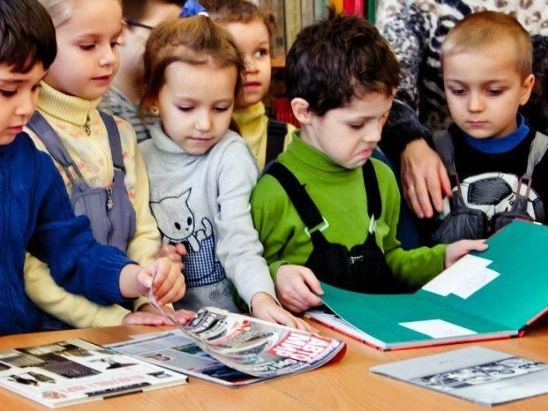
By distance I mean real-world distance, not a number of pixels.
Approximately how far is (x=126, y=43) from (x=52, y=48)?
742mm

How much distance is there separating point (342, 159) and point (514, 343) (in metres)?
0.59

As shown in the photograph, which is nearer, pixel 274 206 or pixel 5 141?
pixel 5 141

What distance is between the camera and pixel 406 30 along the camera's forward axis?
285 centimetres

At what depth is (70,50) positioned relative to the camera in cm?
227

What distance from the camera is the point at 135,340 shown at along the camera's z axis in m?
1.87

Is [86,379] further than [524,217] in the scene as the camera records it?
No

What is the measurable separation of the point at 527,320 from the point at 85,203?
2.56 ft

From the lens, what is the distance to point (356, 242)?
7.80 feet

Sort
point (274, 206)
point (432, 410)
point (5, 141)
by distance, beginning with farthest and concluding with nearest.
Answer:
point (274, 206) → point (5, 141) → point (432, 410)

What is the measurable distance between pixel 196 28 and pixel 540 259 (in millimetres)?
752

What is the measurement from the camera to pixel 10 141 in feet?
6.44

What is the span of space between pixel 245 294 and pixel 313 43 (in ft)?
1.83

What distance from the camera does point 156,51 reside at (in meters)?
2.34

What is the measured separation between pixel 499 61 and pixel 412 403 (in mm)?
1150

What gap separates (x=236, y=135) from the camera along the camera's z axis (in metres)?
2.43

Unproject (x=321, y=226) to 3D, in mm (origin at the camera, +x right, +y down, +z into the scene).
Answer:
(88, 39, 2352)

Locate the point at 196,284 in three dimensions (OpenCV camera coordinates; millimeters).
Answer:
(-146, 148, 2335)

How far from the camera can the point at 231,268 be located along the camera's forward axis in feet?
7.26

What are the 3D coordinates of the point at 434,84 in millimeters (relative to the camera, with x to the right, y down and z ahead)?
(362, -273, 2875)

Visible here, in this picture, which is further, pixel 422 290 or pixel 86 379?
pixel 422 290

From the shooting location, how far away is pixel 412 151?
2.56 metres

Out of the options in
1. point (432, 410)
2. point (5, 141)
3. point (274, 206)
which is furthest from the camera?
point (274, 206)
